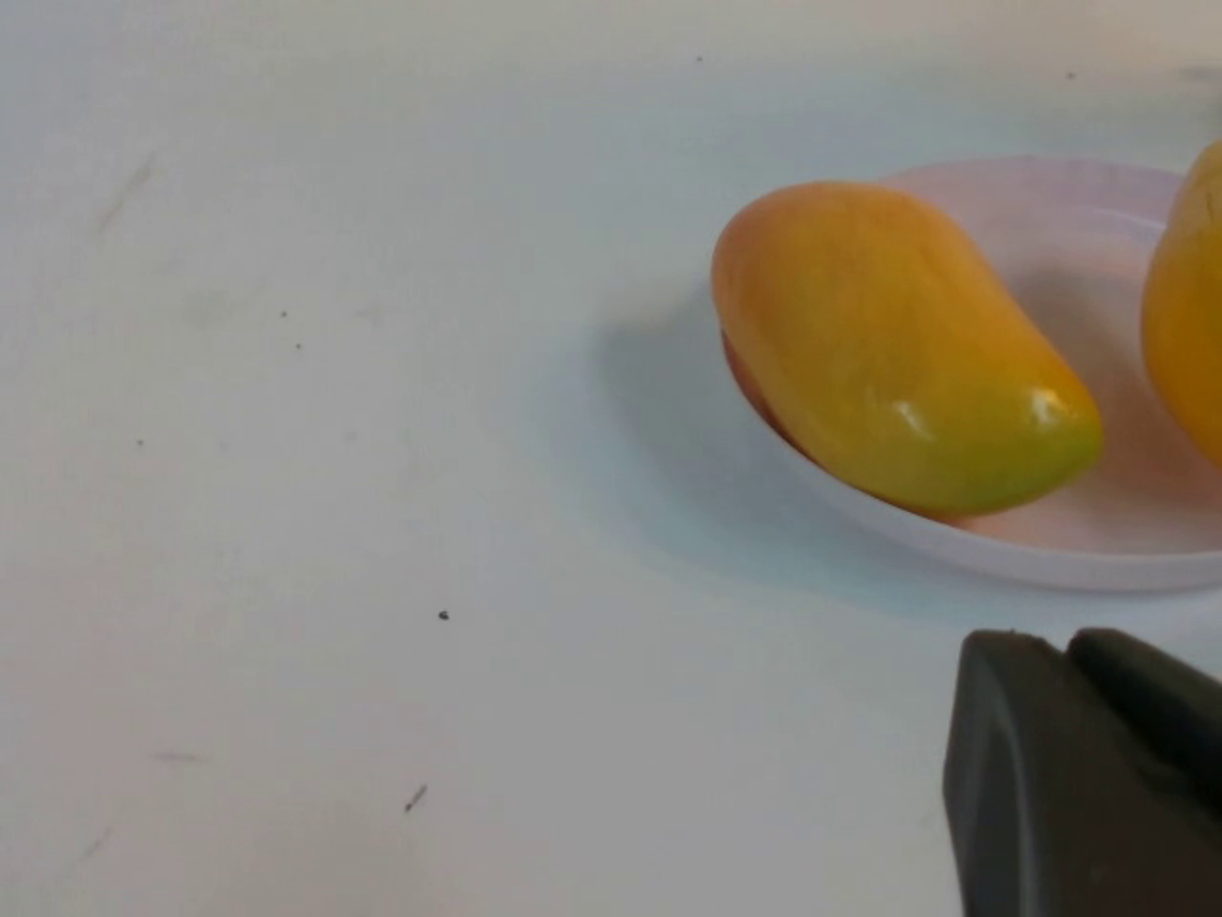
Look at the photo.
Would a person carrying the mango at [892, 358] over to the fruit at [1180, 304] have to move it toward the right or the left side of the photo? right
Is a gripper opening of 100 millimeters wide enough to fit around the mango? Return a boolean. true
